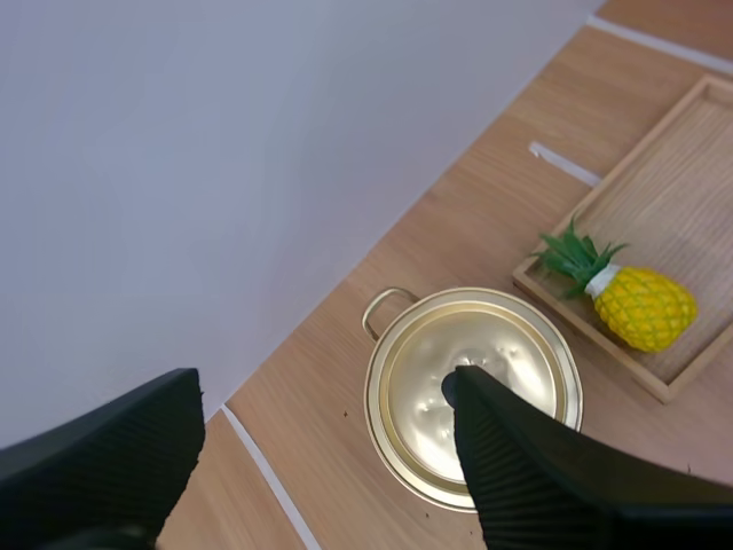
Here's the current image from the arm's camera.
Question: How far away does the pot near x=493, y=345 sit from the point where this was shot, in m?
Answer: 0.309 meters

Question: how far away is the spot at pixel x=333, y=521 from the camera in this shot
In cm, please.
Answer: 38.8 centimeters

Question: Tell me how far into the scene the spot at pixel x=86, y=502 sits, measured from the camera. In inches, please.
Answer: 2.8 inches

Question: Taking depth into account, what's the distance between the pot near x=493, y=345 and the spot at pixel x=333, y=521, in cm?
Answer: 22.0 centimeters

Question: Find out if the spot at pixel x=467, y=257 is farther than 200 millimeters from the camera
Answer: yes

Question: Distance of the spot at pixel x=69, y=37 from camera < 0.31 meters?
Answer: yes

